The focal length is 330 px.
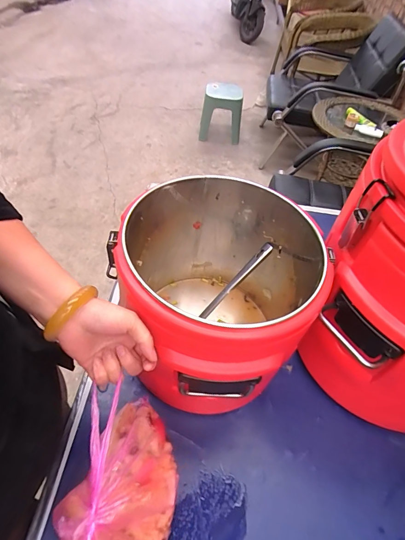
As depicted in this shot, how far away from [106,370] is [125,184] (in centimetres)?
192.3

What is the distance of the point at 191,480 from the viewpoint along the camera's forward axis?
516 millimetres

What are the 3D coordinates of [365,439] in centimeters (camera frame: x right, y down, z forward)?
(28.1, 29.3, 57.6)

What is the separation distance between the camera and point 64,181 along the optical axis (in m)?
2.09

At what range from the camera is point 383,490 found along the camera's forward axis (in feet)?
1.73

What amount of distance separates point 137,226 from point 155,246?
0.22 meters

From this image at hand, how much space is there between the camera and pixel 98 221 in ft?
6.25

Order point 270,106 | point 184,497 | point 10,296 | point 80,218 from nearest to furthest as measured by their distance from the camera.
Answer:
point 10,296 < point 184,497 < point 80,218 < point 270,106

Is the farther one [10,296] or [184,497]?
[184,497]

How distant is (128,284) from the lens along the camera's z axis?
405 millimetres

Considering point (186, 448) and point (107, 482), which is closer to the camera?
point (107, 482)

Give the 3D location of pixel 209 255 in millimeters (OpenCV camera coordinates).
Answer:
(14, -28, 676)

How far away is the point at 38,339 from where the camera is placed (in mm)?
394

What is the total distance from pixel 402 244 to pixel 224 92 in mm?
2401

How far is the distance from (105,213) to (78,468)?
5.395ft

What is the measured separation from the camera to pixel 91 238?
181.9 cm

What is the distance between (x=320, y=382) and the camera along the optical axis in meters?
0.61

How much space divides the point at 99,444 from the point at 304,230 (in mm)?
403

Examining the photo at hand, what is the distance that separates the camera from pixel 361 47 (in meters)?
2.27

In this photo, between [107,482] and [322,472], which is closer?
[107,482]

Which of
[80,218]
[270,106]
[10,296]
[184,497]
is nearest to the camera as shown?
[10,296]

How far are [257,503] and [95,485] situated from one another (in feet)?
0.91

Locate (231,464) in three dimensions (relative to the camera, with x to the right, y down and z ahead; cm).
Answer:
(4.7, 31.3, 53.5)
